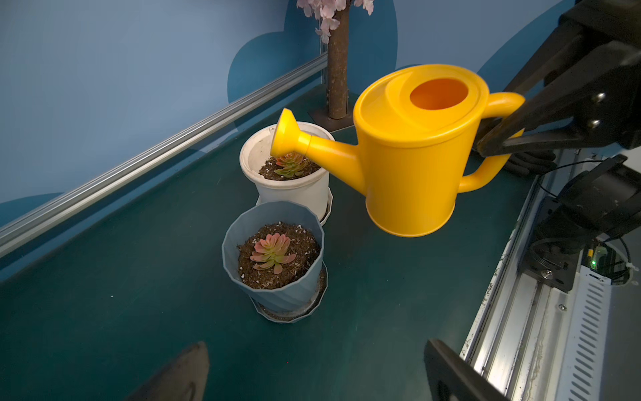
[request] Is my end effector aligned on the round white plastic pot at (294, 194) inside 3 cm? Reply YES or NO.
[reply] NO
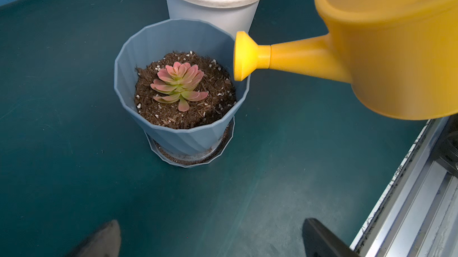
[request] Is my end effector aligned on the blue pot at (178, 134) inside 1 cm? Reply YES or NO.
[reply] NO
